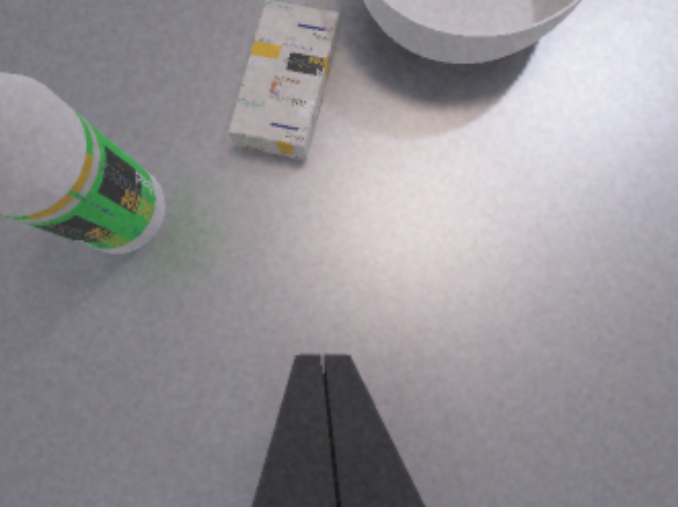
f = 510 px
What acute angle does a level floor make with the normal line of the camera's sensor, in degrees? 81 degrees
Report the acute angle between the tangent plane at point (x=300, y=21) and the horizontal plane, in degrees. 0 degrees
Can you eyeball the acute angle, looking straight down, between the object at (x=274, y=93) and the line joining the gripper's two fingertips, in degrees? 76 degrees
